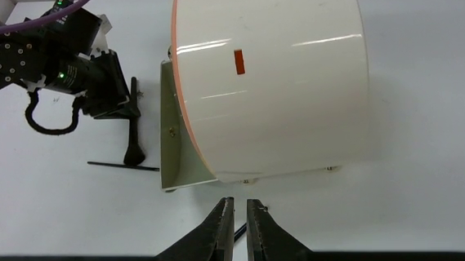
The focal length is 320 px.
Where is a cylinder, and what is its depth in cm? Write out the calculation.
Location: (268, 43)
Edge pixels: (175, 85), (365, 56)
Apparent size = sqrt((365 - 175)^2 + (85 - 56)^2) = 192 px
True size: about 16.7 cm
Distance = focal length * true size / apparent size = 320 * 16.7 / 192 = 27.8 cm
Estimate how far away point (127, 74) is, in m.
0.650
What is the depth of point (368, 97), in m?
0.286
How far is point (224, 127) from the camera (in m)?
0.304
